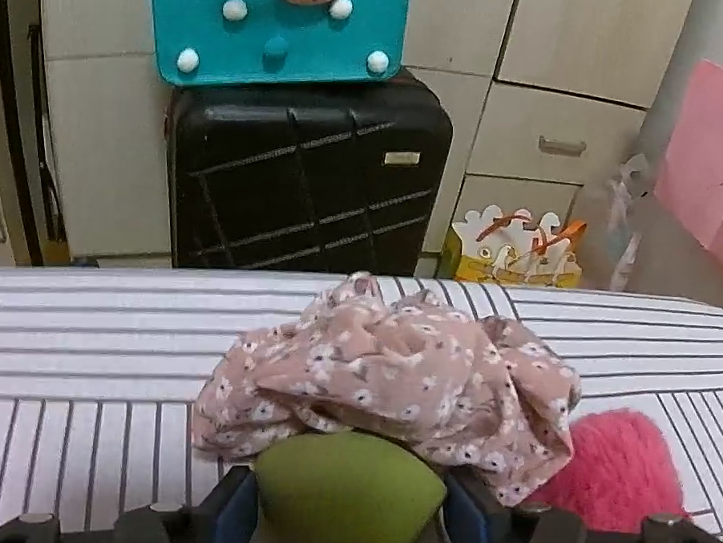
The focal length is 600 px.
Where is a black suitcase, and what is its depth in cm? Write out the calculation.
Pixel: (282, 176)
Edges: (168, 172), (442, 172)
Span in the image = 442 - 168 = 274 px
True span ≈ 34.0 cm
Depth = focal length × true span / span in the image = 600 × 34.0 / 274 = 74.5 cm
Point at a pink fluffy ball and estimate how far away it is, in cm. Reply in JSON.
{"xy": [620, 476], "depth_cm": 15.3}
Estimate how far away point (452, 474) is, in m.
0.13
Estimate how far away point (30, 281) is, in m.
0.22
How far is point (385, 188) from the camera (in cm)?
73.5
